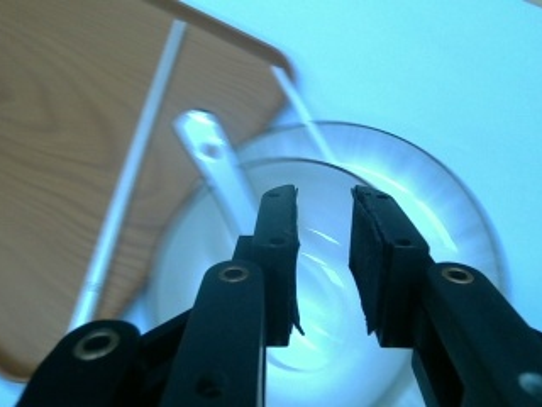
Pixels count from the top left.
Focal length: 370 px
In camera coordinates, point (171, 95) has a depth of 27.5 centimetres.
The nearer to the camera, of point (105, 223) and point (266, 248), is point (266, 248).
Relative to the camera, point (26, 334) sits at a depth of 21.4 centimetres.
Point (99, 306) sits 21.8 centimetres from the camera.
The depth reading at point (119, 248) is 23.1 centimetres.
